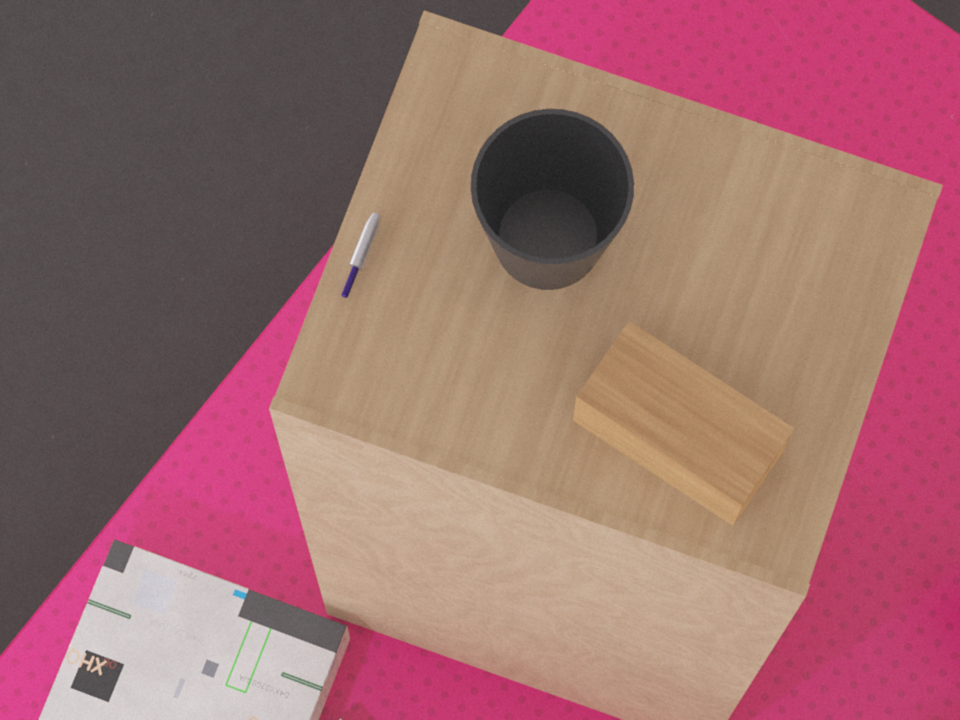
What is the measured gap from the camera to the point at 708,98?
2.279 metres

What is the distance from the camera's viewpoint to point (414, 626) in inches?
81.89

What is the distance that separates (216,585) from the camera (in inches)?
83.32

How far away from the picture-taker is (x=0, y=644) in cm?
283.7

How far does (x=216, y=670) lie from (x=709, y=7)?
0.666m

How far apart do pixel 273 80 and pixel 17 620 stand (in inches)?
24.42

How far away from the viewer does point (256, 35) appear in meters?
3.004

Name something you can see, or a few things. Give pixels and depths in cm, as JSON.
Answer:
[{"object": "cup", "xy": [551, 195], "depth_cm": 157.5}, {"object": "block", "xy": [681, 423], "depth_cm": 149.3}]

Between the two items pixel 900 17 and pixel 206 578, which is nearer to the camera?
pixel 206 578

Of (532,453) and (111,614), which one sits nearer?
(532,453)

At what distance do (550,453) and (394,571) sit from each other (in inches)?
14.69

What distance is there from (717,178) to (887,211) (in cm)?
9.5

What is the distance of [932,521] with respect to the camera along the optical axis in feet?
7.187

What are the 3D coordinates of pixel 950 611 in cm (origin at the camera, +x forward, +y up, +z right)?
(217.3, -19.1, 35.7)

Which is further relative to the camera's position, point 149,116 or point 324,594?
point 149,116

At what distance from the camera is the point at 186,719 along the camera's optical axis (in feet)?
6.859

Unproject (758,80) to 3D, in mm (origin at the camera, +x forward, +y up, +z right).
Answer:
(2283, 223, 222)

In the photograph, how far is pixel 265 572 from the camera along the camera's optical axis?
7.149 feet
